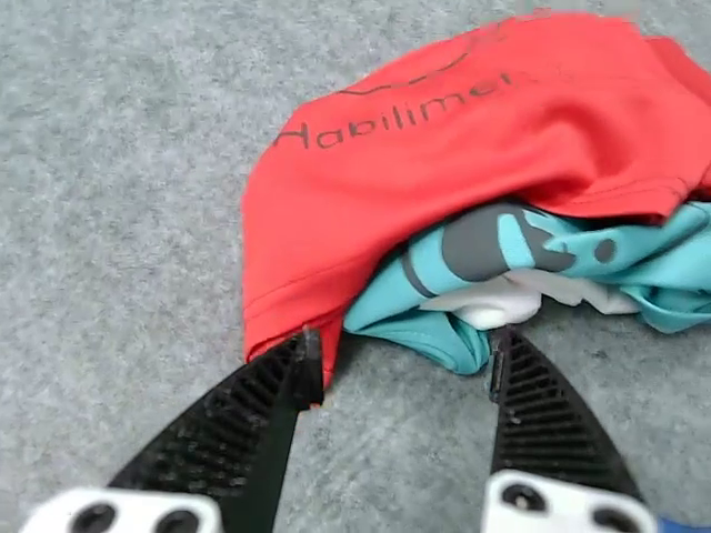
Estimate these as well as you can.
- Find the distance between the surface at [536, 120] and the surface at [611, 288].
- about 7.9 cm
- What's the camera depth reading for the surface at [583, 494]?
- about 7.4 cm
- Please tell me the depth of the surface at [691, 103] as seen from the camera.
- about 19.0 cm
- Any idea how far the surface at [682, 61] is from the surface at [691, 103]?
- about 7.3 cm
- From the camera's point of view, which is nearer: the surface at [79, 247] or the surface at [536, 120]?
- the surface at [536, 120]
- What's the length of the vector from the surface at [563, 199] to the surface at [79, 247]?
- about 20.9 cm
